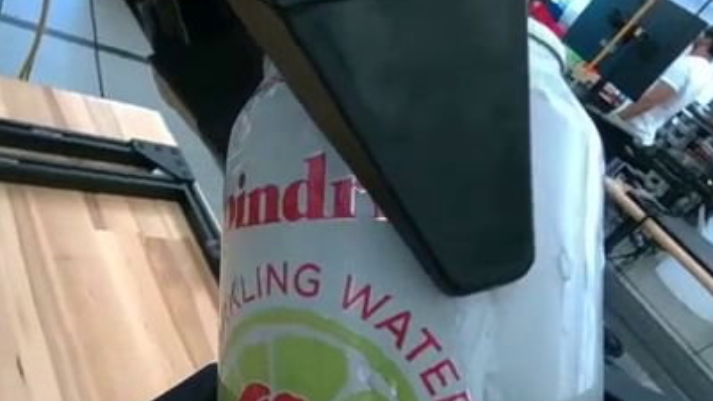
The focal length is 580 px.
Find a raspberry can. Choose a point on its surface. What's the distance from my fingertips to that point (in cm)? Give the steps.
Where the fingertips would meet: pixel (406, 382), depth ≈ 10.9 cm
Raspberry can: pixel (410, 396), depth ≈ 7.6 cm
Forward = object depth - fingertip depth = 7.6 - 10.9 = -3.3 cm
Right of the fingertips ≈ -0.3 cm
Down from the fingertips ≈ -0.4 cm
Distance = √(forward² + right² + down²) = √((-3.3)² + (-0.3)² + (-0.4)²) = 3.3 cm
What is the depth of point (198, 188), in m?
0.661
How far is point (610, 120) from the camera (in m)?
2.734
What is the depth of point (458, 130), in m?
0.069
